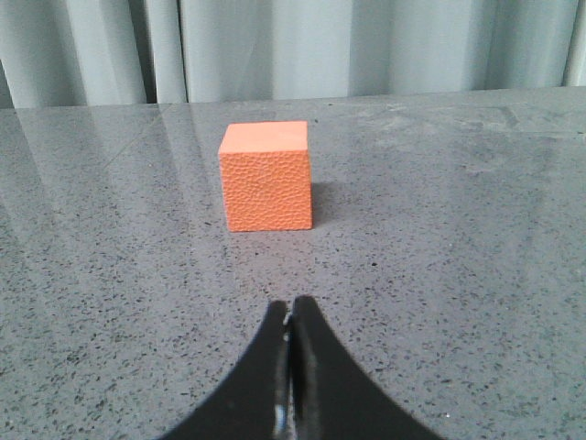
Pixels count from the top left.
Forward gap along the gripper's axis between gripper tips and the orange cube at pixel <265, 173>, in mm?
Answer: 188 mm
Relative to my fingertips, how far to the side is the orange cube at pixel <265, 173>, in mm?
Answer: Left by 20 mm
